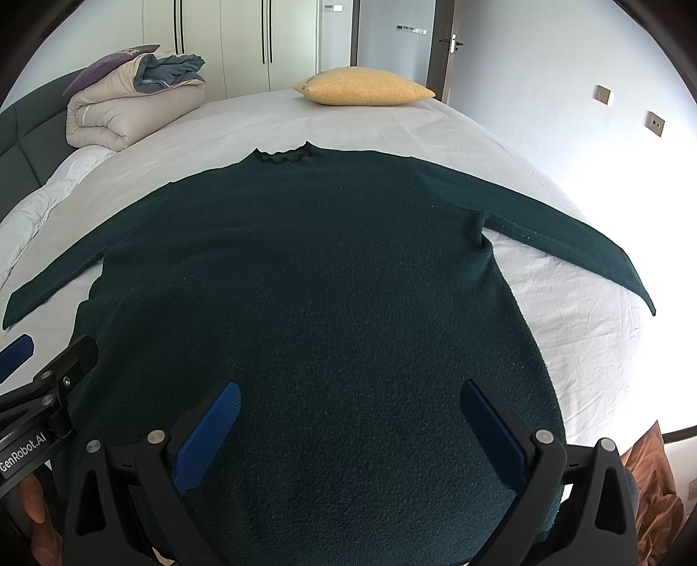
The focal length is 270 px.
> What is the distance between the camera and pixel 388,74?
A) 27 inches
B) 170 inches
C) 92 inches
D) 50 inches
A) 27 inches
> What's the extra depth of pixel 540,132 beyond pixel 560,315?
A) 8 inches
B) 40 inches
C) 13 inches
D) 23 inches
B) 40 inches
> which one is more distant pixel 437,216 or pixel 216,341
A) pixel 437,216
B) pixel 216,341
A) pixel 437,216
> From the camera, how far is pixel 380,244?
A) 4 inches
B) 6 inches
C) 11 inches
D) 18 inches
C) 11 inches
> what depth is pixel 472,117 at
A) 132 inches
B) 71 inches
B) 71 inches
> How much distance lies between pixel 472,117 and pixel 560,315, point to point?
A) 66 inches
B) 140 inches
C) 204 inches
D) 96 inches
D) 96 inches
